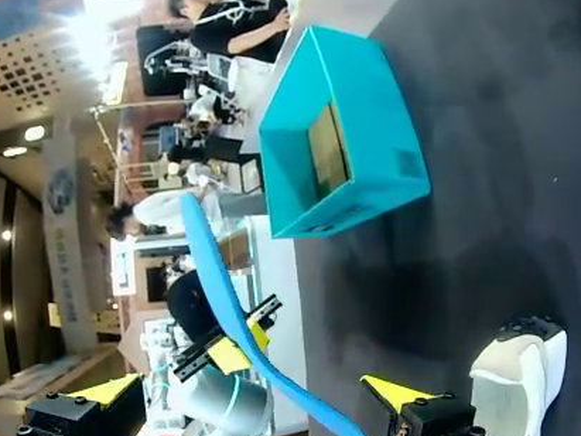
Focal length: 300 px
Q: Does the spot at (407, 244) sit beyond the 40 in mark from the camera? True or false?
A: false
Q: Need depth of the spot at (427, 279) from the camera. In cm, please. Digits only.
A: 41
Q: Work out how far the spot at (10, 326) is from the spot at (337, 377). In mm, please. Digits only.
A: 7156
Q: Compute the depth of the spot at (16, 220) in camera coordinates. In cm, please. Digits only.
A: 476
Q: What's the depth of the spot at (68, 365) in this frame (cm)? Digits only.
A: 469
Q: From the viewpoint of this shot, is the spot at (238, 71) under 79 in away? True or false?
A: false
